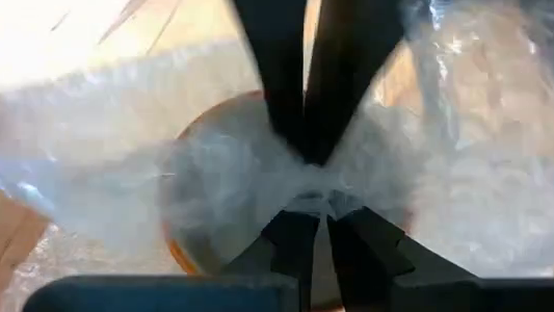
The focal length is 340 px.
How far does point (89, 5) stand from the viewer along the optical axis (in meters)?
0.301

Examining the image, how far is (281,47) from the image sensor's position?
9.7cm

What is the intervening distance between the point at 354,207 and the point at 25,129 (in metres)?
0.226

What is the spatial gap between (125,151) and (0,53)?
146mm

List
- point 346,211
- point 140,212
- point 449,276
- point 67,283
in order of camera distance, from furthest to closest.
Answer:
point 140,212 > point 346,211 > point 449,276 > point 67,283

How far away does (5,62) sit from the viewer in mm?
258

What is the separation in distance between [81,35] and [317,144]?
0.838 ft

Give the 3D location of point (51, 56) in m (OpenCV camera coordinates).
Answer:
(-0.175, -0.077, 0.264)

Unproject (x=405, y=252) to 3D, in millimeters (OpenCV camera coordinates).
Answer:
(25, 19, 66)

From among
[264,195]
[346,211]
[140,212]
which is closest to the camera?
[346,211]

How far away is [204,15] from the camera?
0.908ft

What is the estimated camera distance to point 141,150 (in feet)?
0.717

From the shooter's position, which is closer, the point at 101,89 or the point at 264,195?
the point at 264,195

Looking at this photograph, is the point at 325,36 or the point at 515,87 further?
the point at 515,87

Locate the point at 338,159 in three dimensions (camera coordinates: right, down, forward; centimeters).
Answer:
(2.2, 0.1, 12.2)

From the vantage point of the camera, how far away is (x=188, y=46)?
259 millimetres

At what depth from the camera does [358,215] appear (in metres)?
0.084

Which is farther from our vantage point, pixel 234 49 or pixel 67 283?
pixel 234 49

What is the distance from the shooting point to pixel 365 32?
90mm

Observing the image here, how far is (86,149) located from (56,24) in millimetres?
142

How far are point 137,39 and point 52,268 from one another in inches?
6.65

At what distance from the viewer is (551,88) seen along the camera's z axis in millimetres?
257

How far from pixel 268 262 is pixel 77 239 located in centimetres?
17.1
